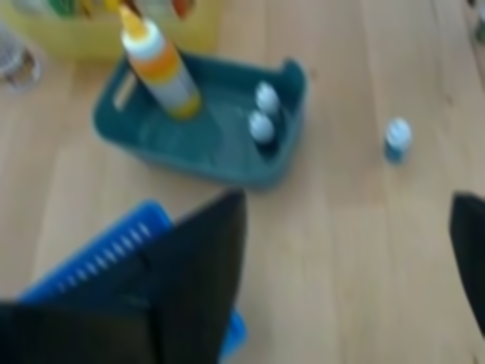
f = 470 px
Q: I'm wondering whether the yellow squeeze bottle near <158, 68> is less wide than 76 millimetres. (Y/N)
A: Y
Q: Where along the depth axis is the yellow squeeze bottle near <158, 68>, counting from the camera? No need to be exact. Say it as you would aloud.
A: three hundred fifty-two millimetres
